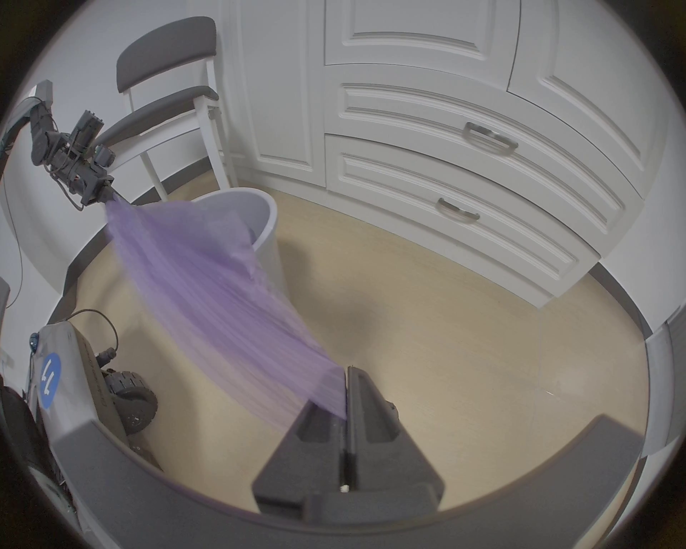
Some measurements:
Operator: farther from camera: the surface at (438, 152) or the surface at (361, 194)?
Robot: surface at (361, 194)
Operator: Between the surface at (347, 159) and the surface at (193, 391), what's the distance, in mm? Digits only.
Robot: 678
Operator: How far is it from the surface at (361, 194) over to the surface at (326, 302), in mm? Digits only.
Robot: 335
